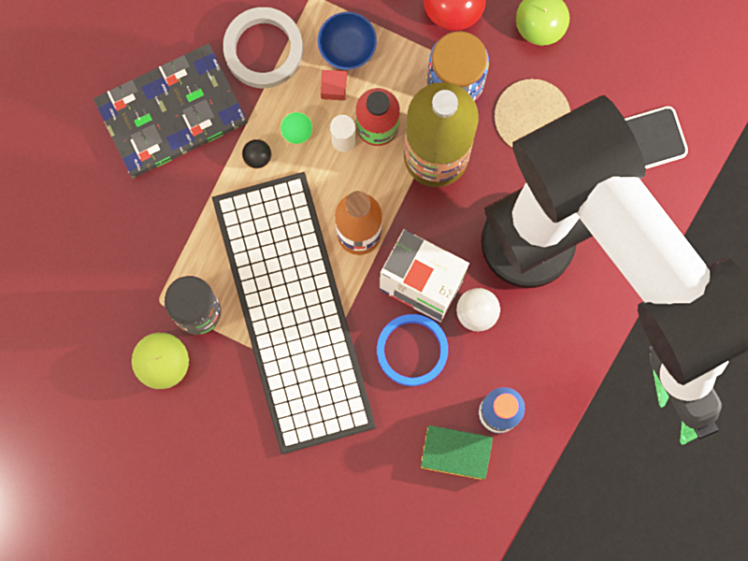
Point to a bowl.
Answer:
[347, 40]

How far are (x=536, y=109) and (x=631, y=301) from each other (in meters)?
0.290

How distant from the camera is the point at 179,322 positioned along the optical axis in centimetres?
238.0

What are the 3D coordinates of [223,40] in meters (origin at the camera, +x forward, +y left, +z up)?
(2.525, 0.203, 0.324)

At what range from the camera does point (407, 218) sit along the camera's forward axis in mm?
2516

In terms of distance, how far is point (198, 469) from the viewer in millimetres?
2471

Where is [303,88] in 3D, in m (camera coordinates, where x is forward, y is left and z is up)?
(2.540, 0.096, 0.261)

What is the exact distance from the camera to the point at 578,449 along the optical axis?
332.3cm

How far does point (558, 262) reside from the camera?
2473mm

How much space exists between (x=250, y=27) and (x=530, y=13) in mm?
383

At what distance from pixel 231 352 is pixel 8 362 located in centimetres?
29.7

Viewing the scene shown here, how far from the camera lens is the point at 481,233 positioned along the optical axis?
251.0 cm

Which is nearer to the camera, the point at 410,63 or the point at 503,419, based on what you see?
the point at 503,419

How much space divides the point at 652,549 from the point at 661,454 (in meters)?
0.167

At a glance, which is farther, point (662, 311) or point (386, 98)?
point (386, 98)

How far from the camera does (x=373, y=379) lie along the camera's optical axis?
248.7cm

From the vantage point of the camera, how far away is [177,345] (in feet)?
7.997

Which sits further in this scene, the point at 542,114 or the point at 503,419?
the point at 542,114

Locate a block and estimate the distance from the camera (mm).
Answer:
[333, 85], 2507 mm
